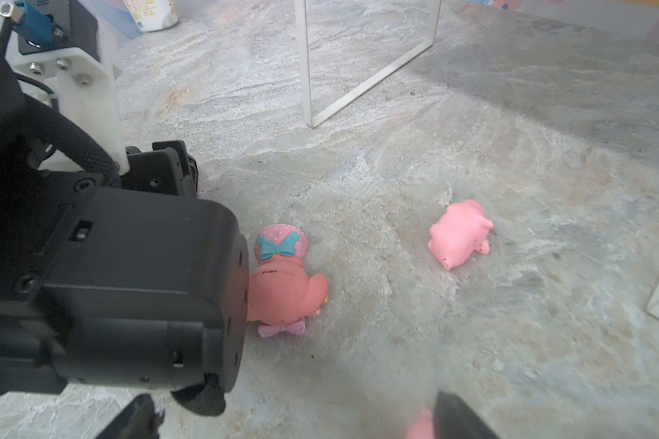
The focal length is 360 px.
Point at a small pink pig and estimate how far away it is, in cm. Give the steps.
Pixel: (462, 227)
Opposite edges: (428, 246), (489, 220)
Size in pixels = √((489 - 428)² + (246 - 220)²) = 66 px
Real size ≈ 4.1 cm
Distance = focal length × real size / size in pixels = 360 × 4.1 / 66 = 22.4 cm
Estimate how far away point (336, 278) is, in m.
0.254
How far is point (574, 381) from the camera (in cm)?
19.7
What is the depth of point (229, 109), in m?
0.402
